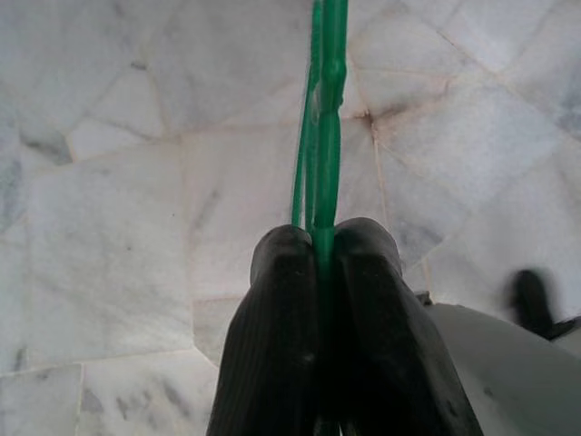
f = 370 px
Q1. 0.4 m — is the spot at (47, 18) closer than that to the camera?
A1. No.

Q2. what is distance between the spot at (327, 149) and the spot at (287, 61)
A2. 0.690 m.

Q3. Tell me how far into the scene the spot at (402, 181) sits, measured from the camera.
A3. 0.674 m.

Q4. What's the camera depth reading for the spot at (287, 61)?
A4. 0.704 m.

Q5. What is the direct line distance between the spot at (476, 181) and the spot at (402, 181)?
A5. 0.135 m.

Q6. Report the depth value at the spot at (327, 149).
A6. 0.077 m.

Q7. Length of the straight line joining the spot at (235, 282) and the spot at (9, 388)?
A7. 0.473 m.

